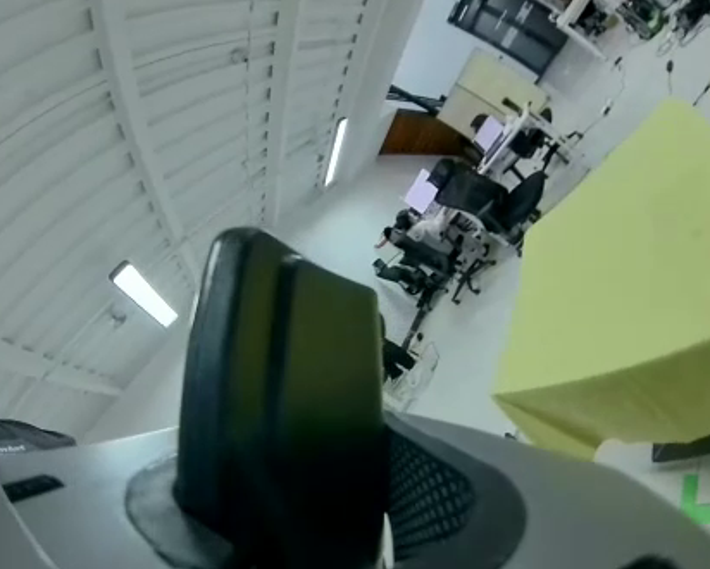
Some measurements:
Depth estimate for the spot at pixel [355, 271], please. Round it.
Around 13 ft
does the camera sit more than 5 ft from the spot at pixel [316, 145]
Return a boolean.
True
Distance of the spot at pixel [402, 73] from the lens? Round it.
Around 18 ft
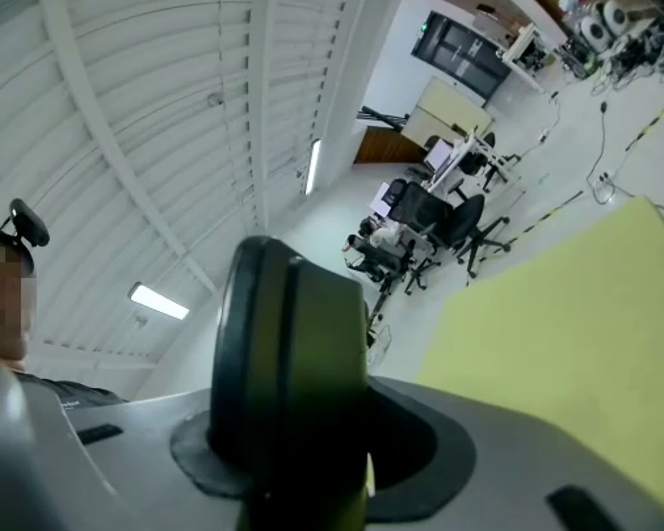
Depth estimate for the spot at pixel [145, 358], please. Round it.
Around 7 ft
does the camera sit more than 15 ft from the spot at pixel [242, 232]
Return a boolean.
False
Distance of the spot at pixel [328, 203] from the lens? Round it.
Around 14 ft
